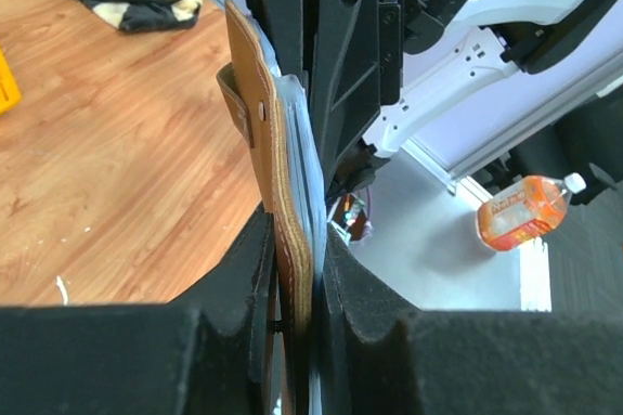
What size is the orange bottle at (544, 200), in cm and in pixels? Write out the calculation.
True size ≈ 20.6 cm
Edges: (478, 234), (583, 181)
Size in the image = √((583 − 478)² + (234 − 181)²) = 118 px
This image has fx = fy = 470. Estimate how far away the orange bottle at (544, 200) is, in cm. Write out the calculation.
Distance from the camera = focal length × true size / size in the image = 470 × 20.6 / 118 = 82.1 cm
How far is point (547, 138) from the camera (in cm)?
252.3
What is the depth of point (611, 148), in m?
2.31
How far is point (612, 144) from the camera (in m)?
2.32
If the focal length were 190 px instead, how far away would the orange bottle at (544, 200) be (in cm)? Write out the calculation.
Distance from the camera = focal length × true size / size in the image = 190 × 20.6 / 118 = 33.2 cm
